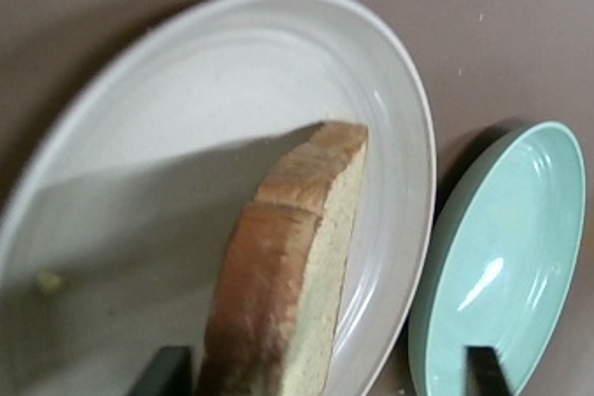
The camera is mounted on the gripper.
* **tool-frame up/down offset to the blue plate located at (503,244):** 0.044 meters down
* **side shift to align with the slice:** 0.011 meters to the left
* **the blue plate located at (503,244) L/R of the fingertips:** right
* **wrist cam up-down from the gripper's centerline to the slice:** 0.022 meters up
